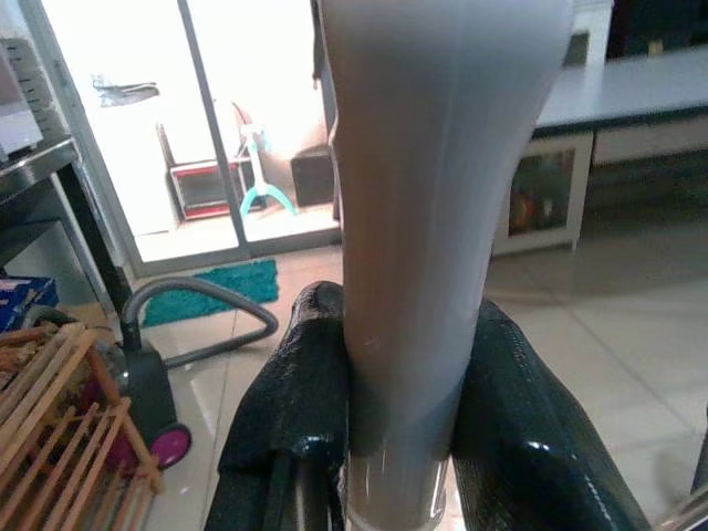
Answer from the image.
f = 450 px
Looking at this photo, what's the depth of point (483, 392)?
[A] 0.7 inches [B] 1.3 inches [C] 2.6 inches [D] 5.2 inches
C
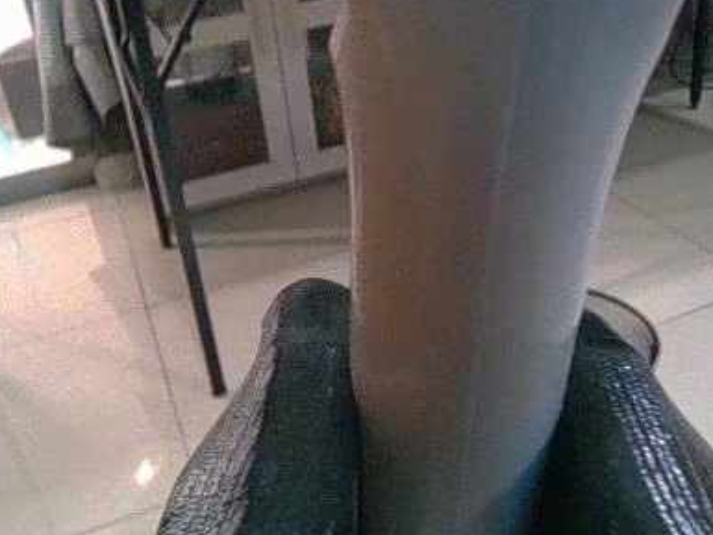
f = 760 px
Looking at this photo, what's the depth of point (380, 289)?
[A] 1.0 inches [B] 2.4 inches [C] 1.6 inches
B
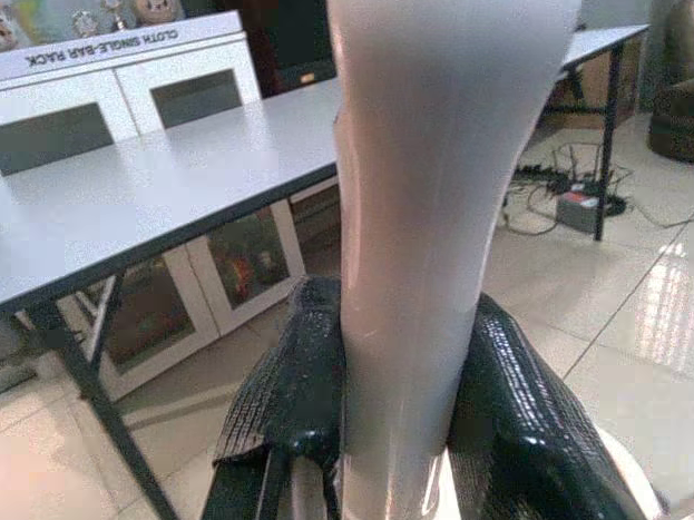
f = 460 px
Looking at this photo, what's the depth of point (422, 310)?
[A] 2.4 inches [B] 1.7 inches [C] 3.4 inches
A
